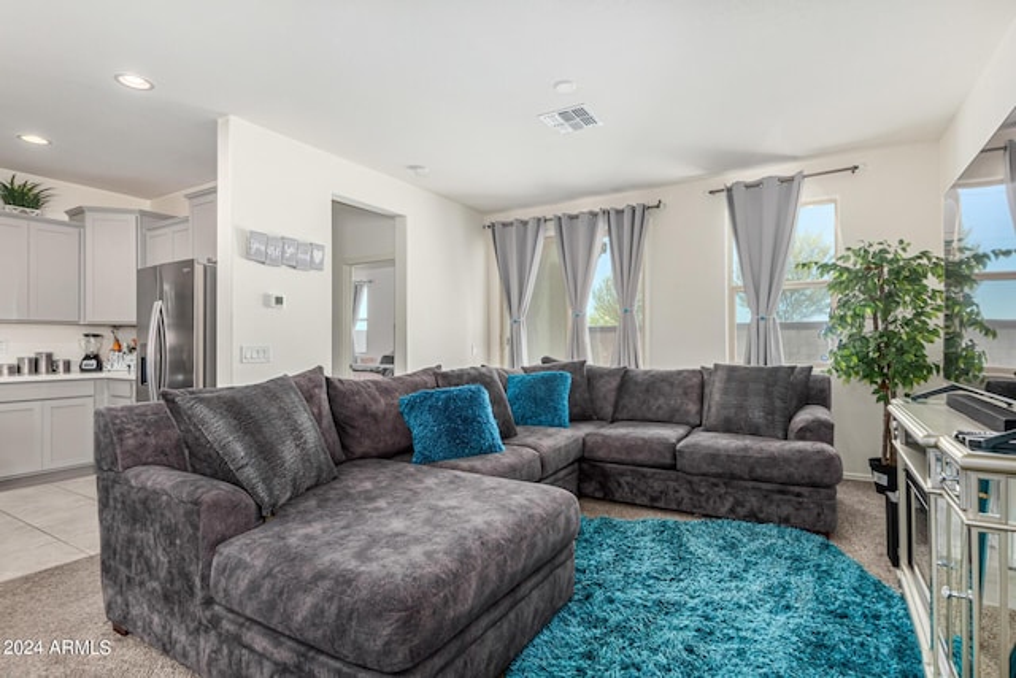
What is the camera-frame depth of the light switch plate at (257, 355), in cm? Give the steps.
Edges: (239, 354), (270, 354)
True size across the line of sight ≈ 20.8 cm
Apparent size = 270 - 239 = 31 px
Focal length ≈ 530 px
Distance = focal length × true size / apparent size = 530 × 20.8 / 31 = 355.6 cm
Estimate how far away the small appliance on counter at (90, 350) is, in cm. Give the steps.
Edges: (90, 332), (90, 372)
True size across the line of sight ≈ 38.1 cm
Apparent size = 372 - 332 = 40 px
Distance = focal length × true size / apparent size = 530 × 38.1 / 40 = 504.8 cm
